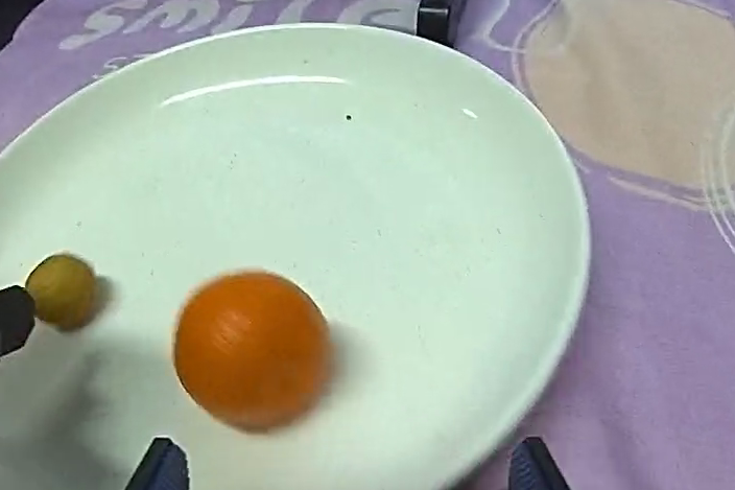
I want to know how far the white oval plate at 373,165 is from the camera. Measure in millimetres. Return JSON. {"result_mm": 267}
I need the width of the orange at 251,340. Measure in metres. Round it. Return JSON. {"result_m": 0.05}
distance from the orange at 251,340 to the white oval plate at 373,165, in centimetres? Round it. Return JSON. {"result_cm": 12}
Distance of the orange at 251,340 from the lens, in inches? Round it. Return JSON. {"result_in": 7}
